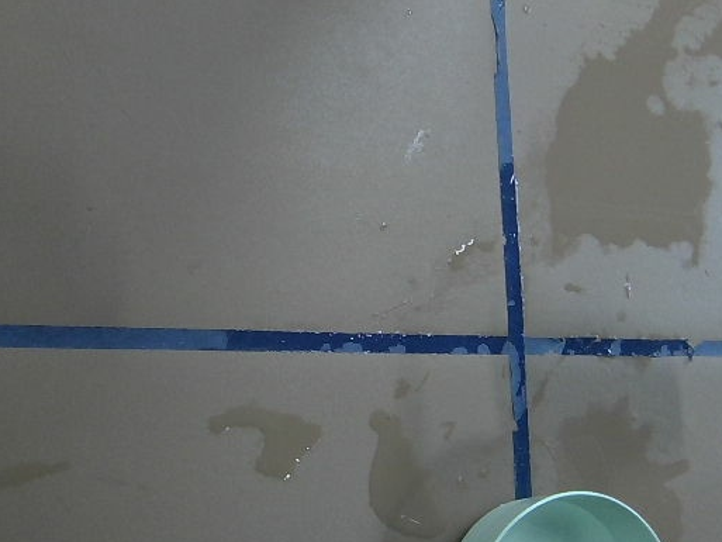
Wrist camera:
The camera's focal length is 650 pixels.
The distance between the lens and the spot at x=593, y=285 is 15 in.
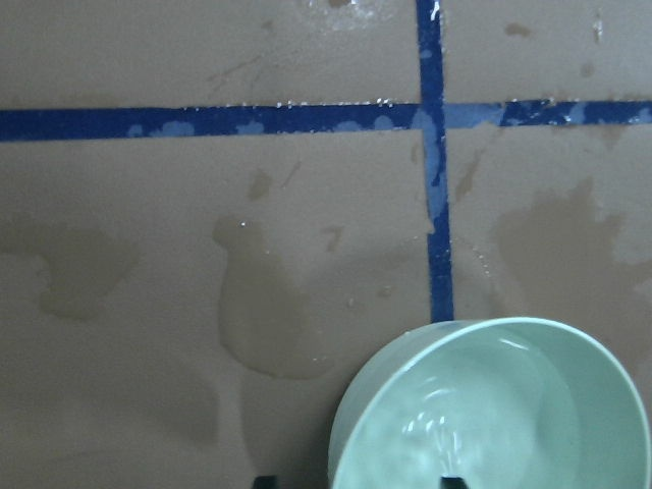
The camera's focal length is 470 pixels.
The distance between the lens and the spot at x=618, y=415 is 7 in.
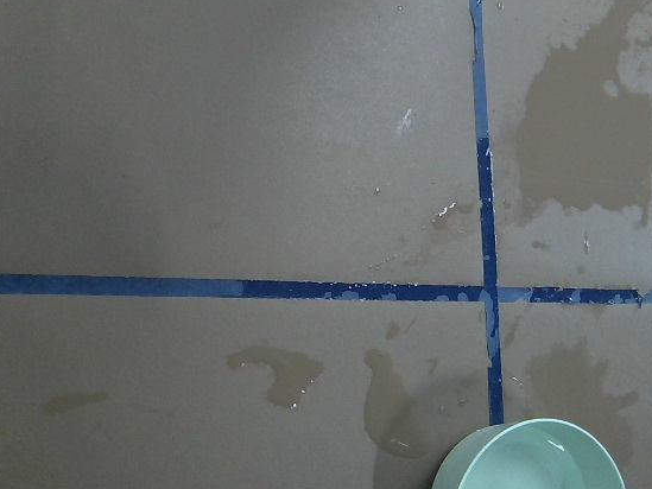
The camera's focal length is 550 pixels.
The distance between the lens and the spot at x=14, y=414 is 10 in.
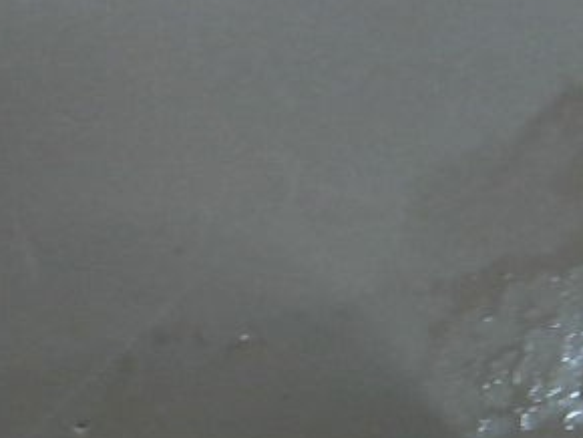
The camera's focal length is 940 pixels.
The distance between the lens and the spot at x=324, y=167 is 8 in.
